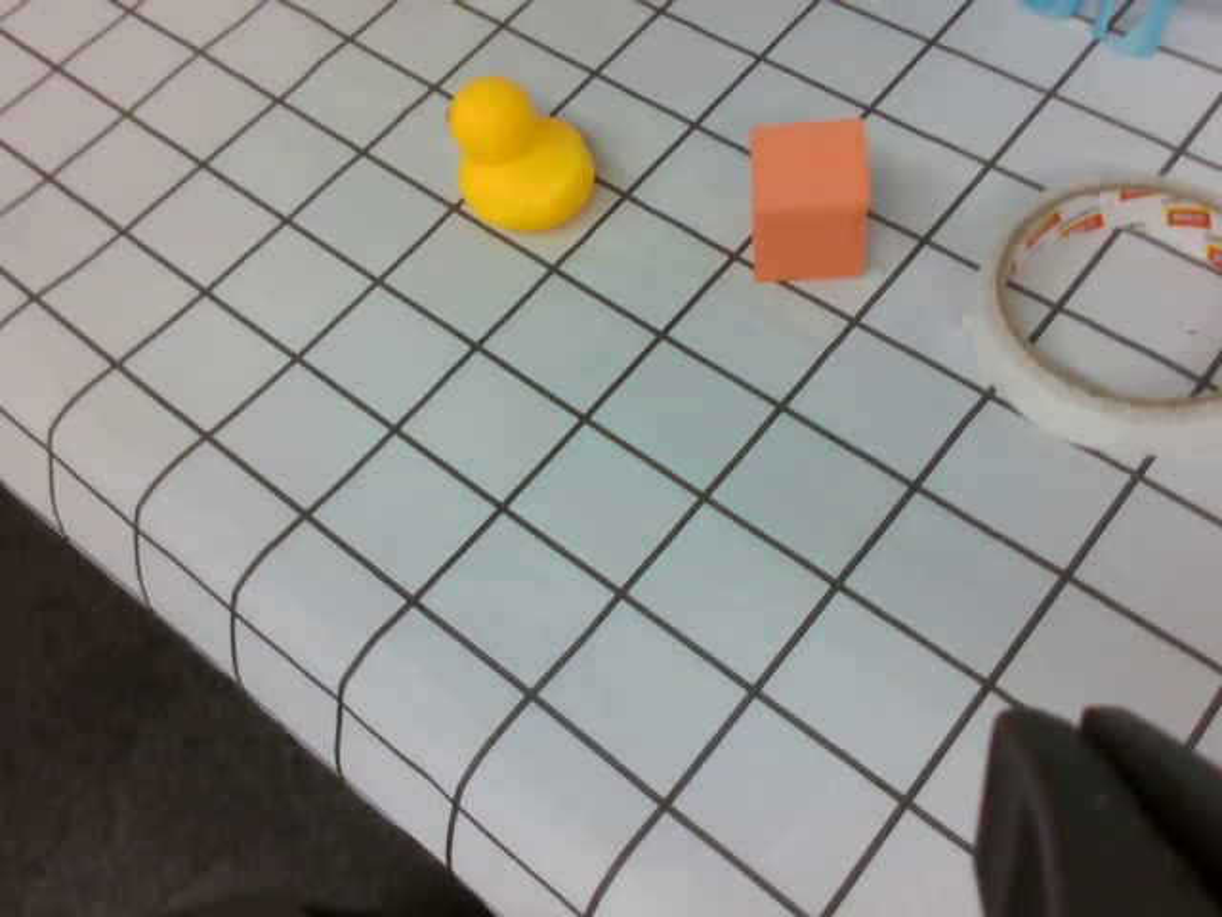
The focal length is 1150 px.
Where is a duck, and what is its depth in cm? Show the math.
Pixel: (527, 163)
Edge pixels: (448, 112), (577, 211)
Apparent size = √((577 − 448)² + (211 − 112)²) = 163 px
True size ≈ 5.4 cm
Depth = focal length × true size / apparent size = 1150 × 5.4 / 163 = 38.1 cm
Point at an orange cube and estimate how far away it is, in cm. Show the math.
Pixel: (808, 167)
Edge pixels: (808, 123), (814, 277)
Apparent size = √((814 − 808)² + (277 − 123)²) = 154 px
True size ≈ 4.9 cm
Depth = focal length × true size / apparent size = 1150 × 4.9 / 154 = 36.6 cm
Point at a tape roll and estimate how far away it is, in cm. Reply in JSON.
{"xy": [1173, 211], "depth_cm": 36.9}
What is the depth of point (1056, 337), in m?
0.364
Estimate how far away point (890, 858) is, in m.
0.296
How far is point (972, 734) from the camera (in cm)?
30.8
